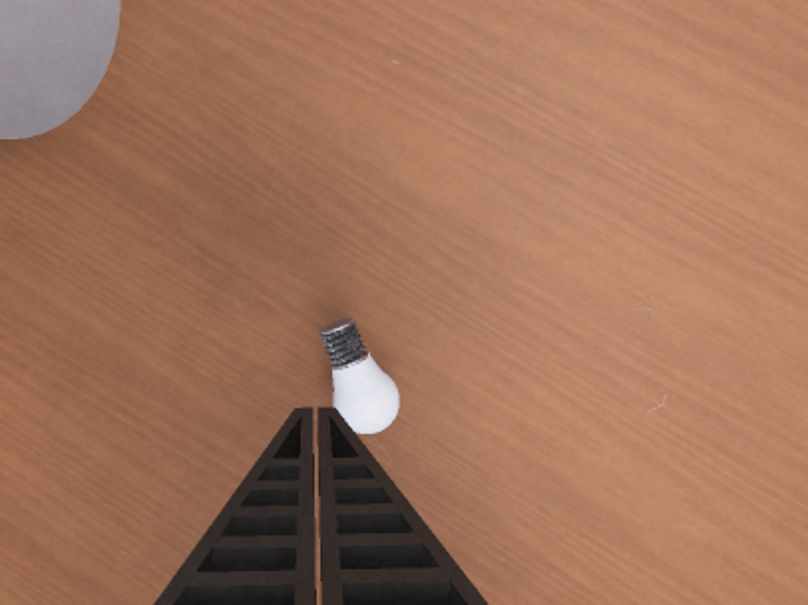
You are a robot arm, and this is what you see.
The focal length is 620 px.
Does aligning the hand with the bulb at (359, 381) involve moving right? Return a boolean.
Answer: True
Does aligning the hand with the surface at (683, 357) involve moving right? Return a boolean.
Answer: True
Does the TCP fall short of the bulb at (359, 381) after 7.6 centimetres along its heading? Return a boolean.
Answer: False
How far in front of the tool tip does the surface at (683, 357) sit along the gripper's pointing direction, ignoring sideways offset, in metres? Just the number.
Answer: 0.040
